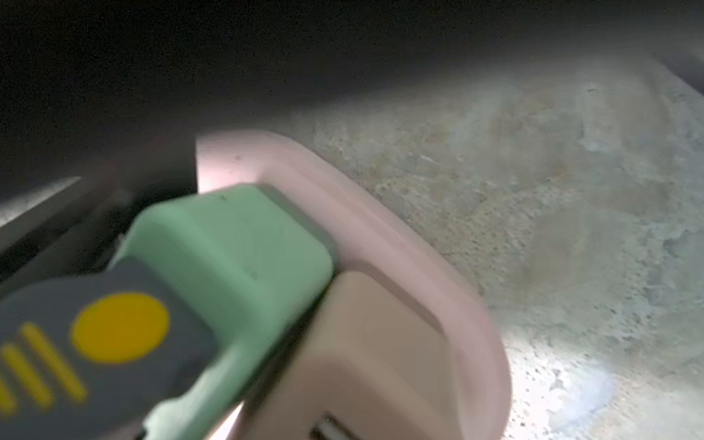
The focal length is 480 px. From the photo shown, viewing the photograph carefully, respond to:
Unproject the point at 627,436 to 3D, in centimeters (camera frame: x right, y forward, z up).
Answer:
(6.8, 14.3, -5.1)

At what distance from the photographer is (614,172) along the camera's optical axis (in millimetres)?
134

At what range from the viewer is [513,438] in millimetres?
145

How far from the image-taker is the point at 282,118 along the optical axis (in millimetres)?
138

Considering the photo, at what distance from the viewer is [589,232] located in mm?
137

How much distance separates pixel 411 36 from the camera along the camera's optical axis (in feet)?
0.437

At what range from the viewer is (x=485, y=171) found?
0.447 ft

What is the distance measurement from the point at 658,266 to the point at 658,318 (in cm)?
1.2

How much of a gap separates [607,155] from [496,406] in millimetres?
66

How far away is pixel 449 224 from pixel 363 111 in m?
0.037

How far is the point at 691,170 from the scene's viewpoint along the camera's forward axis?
13.3 cm

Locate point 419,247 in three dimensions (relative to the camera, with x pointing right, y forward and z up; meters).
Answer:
(0.017, 0.134, -0.006)

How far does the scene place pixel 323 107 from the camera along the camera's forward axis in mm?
137

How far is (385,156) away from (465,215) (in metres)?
0.026
